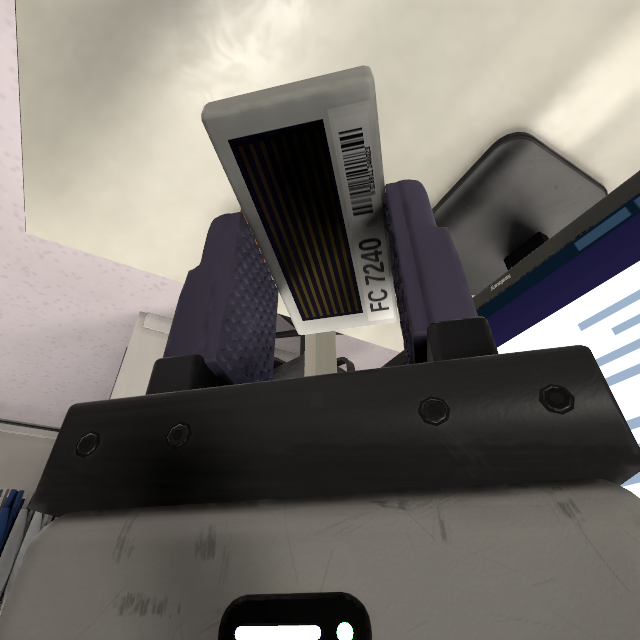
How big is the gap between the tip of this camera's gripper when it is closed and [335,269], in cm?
1.0

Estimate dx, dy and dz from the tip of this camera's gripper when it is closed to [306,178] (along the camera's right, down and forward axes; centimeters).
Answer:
(-0.5, -1.4, -2.2)

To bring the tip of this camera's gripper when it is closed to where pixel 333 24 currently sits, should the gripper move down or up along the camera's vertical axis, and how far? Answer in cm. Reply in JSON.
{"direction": "up", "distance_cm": 24.2}

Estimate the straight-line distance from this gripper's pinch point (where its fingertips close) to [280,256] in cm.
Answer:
1.5

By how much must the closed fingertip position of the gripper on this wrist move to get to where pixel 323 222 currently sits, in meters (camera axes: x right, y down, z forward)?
(0.000, -0.005, -0.010)

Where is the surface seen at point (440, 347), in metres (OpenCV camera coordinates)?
(0.023, 0.005, 0.074)

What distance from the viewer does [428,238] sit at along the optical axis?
9.3cm

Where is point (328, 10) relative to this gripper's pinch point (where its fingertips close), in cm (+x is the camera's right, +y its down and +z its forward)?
(0.6, -24.9, 22.1)

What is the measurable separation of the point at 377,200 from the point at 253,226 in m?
0.038

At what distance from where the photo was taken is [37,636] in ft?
0.178

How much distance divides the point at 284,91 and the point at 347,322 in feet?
0.290

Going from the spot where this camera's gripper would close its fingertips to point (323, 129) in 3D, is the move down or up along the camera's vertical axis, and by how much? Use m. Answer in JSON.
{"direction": "up", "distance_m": 0.022}

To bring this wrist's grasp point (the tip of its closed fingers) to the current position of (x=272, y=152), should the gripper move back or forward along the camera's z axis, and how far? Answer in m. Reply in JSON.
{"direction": "back", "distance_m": 0.028}

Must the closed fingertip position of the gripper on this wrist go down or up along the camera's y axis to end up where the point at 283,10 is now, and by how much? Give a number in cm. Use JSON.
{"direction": "up", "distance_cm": 24.8}

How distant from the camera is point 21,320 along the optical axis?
218.0 cm

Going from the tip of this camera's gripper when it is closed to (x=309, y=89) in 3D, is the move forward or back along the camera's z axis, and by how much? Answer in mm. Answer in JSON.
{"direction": "back", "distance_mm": 39}

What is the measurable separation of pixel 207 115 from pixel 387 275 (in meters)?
0.074

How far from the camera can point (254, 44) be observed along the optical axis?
371mm

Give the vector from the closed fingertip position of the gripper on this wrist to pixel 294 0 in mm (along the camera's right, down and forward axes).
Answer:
(-24, -253, 215)

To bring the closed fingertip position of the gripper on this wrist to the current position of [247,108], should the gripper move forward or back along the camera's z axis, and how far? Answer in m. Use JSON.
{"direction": "back", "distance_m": 0.036}
